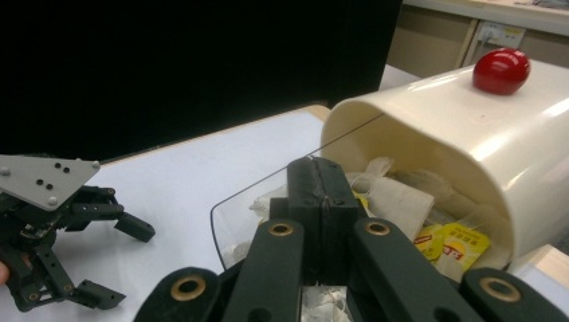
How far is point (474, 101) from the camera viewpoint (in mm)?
152

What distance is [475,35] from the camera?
1296mm

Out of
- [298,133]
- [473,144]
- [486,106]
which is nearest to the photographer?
[473,144]

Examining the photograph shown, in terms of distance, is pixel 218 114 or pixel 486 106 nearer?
pixel 486 106

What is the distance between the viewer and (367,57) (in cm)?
128.9

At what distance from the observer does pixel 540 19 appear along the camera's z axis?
1108 mm

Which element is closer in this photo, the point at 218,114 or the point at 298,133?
the point at 298,133

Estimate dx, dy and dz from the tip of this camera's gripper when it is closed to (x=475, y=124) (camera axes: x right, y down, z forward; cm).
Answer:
(8.0, -2.4, 2.2)

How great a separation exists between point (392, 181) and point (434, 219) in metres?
0.040

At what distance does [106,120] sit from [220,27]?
0.416 meters

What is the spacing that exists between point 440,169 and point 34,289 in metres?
0.336

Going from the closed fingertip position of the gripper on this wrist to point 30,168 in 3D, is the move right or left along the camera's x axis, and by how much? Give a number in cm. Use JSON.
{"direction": "left", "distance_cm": 20.4}

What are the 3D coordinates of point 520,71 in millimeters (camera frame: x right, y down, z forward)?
(124, -47, 152)

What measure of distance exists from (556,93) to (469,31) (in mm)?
1450

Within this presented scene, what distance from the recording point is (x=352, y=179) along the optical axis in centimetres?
21.1

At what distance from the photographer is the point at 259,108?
110.2 cm

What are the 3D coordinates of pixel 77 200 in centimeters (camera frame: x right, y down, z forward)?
(-20.9, 4.0, 29.3)

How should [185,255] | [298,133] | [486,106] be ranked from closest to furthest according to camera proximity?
[486,106], [185,255], [298,133]

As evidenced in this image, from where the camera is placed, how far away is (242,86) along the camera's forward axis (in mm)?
1008

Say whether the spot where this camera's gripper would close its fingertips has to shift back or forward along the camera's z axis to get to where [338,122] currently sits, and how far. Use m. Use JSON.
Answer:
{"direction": "forward", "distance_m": 0.082}

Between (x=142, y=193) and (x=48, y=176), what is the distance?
173 mm

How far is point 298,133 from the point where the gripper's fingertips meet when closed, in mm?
420

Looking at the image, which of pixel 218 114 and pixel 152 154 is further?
pixel 218 114

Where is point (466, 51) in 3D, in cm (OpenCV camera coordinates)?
(85.2, -51.0, 135.3)

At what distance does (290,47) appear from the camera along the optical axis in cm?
104.0

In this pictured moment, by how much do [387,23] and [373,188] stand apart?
4.167 feet

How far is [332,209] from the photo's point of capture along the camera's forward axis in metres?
0.082
